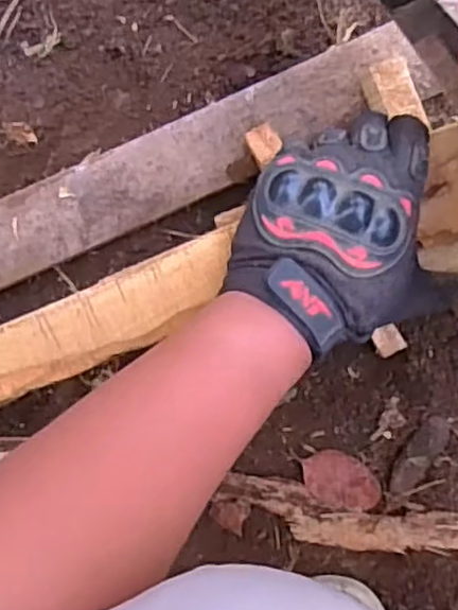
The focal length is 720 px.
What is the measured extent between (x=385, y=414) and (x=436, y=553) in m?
0.109

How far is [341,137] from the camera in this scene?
0.427m

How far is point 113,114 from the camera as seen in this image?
56.0 cm

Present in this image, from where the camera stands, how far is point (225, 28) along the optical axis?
0.572 metres

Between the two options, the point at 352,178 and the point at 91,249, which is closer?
the point at 352,178

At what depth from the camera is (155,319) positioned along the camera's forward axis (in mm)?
446

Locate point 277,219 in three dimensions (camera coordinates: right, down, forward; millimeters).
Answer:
(27, -49, 404)

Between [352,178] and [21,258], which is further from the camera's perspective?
[21,258]

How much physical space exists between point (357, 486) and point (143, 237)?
0.812ft

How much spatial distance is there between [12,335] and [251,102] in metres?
0.245

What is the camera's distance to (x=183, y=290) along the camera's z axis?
0.446m

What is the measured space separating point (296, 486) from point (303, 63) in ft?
1.041

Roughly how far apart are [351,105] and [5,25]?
29.0cm

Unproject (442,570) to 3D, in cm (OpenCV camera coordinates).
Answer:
(15.9, 19.7, 54.4)

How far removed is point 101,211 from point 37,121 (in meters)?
0.093

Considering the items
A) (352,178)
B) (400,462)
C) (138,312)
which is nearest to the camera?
(352,178)

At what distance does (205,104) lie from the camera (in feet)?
1.820

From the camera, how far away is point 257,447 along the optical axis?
0.557m

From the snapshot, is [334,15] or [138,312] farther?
[334,15]

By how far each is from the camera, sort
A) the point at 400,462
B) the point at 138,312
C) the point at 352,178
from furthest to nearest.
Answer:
the point at 400,462 → the point at 138,312 → the point at 352,178

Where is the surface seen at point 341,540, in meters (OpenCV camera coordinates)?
(0.085, 0.176, 0.547)

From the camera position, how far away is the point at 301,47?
0.555 meters

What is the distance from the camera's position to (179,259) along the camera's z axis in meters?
0.443
